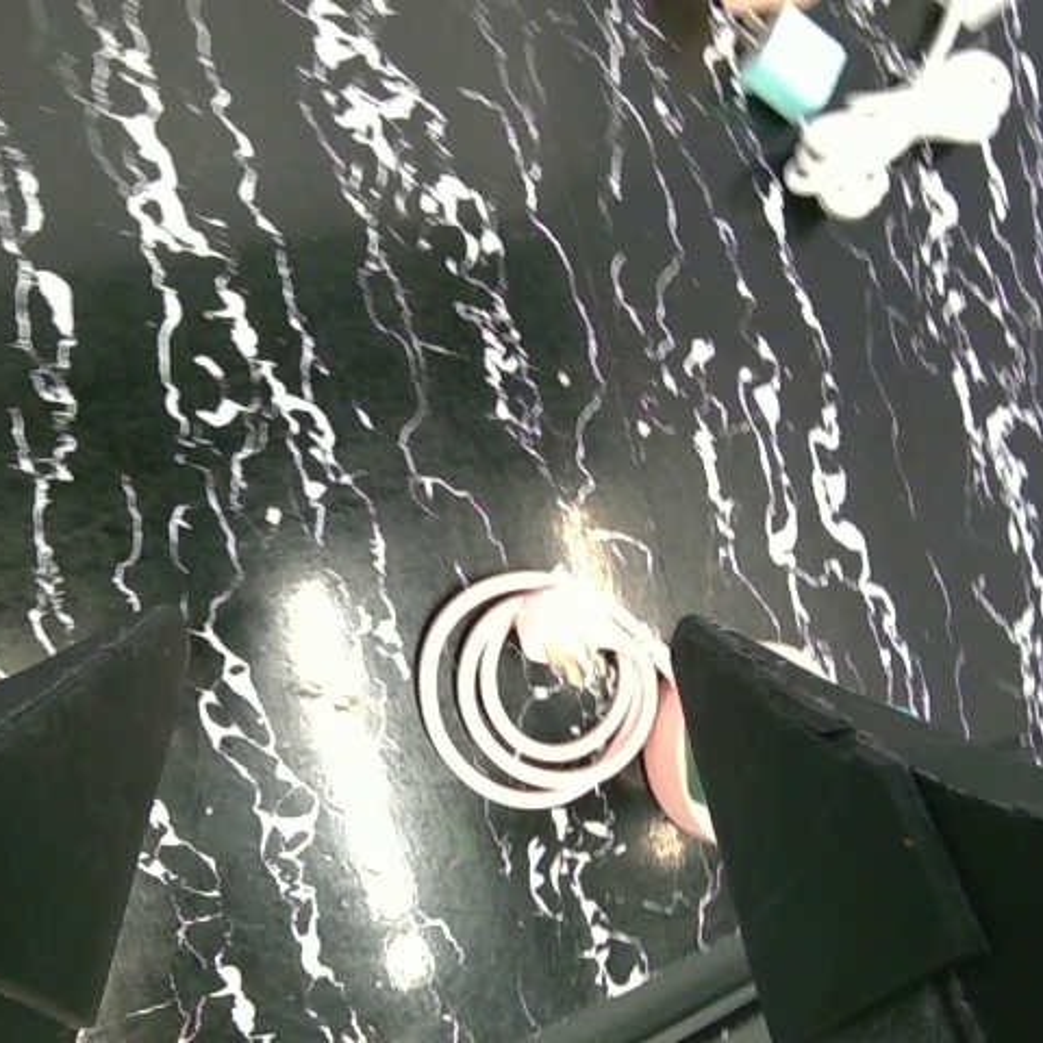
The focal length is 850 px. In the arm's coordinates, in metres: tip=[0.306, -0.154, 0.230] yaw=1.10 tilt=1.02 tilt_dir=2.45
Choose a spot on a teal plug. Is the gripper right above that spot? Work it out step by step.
Teal plug: pixel (794, 70)
Spot straight below the gripper: (258, 633)
Offset right in the picture ≈ 0.260 m
Offset up in the picture ≈ 0.297 m
Picture right, in the arm's axes = (cos(yaw), sin(yaw)) = (cos(1.10), sin(1.10)) = (0.454, 0.891)
Picture up, in the arm's axes = (-sin(yaw), cos(yaw)) = (-0.891, 0.454)
Move = offset right * picture right + offset up * picture up = 0.260 * (0.454, 0.891) + 0.297 * (-0.891, 0.454) = (-0.147, 0.366) m
Goal = tip + move = (0.306, -0.154) + (-0.147, 0.366) = (0.159, 0.212) m
Length of the move = sqrt((-0.147)^2 + 0.366^2) = 0.394 m
Lined up (within 0.02 m)? 0.394 >= 0.02, so no
